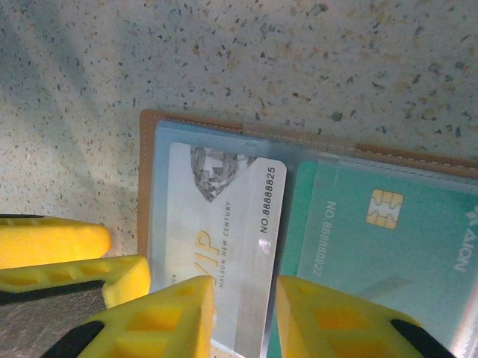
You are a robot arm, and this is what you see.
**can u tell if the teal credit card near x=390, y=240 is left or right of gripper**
right

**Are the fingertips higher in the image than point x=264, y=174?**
no

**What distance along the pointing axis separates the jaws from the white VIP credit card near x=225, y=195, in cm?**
roughly 3.7 cm

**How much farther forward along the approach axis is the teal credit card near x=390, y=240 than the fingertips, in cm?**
roughly 0.5 cm

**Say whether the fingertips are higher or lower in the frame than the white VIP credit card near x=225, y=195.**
lower

